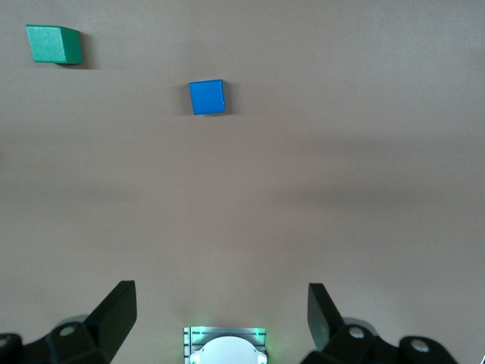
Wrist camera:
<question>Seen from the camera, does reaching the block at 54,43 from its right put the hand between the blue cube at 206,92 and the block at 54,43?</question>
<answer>Yes.</answer>
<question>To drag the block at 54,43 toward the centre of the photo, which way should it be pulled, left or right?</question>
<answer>Right.</answer>
